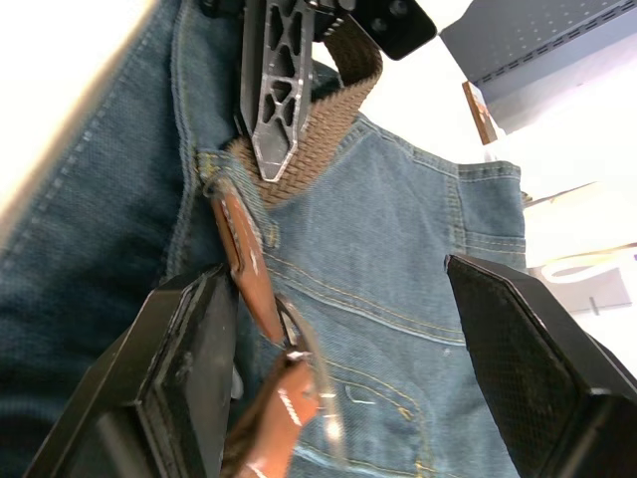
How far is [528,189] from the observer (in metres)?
0.460

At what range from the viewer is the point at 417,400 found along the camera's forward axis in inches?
8.21

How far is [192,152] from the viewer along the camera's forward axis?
0.417 ft

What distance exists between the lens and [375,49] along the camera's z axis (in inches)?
7.37

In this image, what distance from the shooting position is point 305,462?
0.137 m

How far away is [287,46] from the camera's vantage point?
0.459 feet

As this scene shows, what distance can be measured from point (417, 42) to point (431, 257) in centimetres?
15.2

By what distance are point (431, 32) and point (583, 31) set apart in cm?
81.6

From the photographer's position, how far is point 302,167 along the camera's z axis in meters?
0.160

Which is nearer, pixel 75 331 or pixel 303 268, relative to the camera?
pixel 75 331

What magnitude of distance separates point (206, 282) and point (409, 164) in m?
0.254

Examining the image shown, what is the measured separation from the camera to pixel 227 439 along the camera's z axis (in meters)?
0.090

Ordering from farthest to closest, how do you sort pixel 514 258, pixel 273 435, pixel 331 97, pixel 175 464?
pixel 514 258 > pixel 331 97 > pixel 273 435 > pixel 175 464

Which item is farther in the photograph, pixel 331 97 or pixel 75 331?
pixel 331 97

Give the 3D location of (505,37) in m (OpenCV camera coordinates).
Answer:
(0.331, -0.352, 0.685)

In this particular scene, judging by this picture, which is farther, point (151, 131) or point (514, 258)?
point (514, 258)

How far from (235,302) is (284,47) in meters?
0.094

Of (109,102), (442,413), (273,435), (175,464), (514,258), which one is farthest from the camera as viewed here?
(514,258)

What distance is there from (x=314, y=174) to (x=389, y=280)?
0.325ft

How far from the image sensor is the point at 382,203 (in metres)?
0.260

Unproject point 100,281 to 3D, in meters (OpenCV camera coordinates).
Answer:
(-0.059, 0.012, 0.105)

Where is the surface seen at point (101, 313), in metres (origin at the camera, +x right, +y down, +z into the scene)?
(-0.058, 0.020, 0.102)

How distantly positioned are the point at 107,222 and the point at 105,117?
3.4 cm
